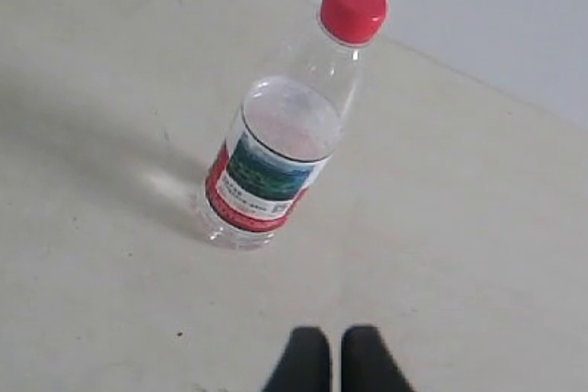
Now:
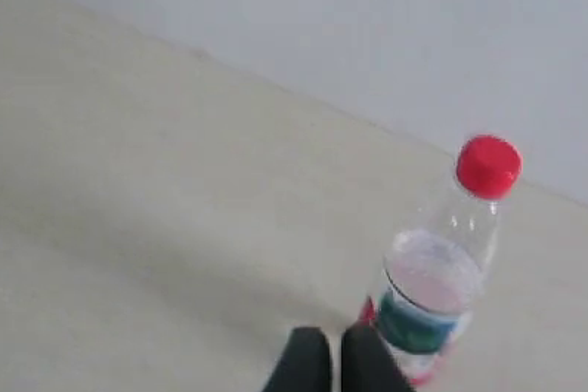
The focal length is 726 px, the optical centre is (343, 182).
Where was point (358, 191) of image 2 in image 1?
[220, 33]
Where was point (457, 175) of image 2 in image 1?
[320, 18]
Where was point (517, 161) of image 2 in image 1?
[384, 6]
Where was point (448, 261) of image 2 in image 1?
[306, 107]
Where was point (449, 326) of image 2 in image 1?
[305, 172]
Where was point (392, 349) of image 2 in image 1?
[247, 195]
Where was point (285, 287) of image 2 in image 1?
[137, 130]
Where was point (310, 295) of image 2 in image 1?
[164, 139]
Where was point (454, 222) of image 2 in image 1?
[314, 69]
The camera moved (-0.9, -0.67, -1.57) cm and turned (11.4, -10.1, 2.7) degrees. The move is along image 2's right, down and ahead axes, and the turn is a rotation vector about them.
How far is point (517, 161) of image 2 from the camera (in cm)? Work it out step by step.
In image 1: (384, 6)
Lens distortion: small
Without the rotation = (384, 6) rotated by (-11.4, 10.1, -2.7) degrees = (507, 147)
Parallax in y = 147 - 161 = -14 px
Pixels from centre = 147 - 182 = -35 px
Depth = (focal length * move down - pixels from centre * move ahead) / parallax = (726 * (-0.67) - (-35) * (-1.57)) / (-14) = (-486.42 - 54.95) / (-14) = -541.37 / (-14) = 38.7 cm
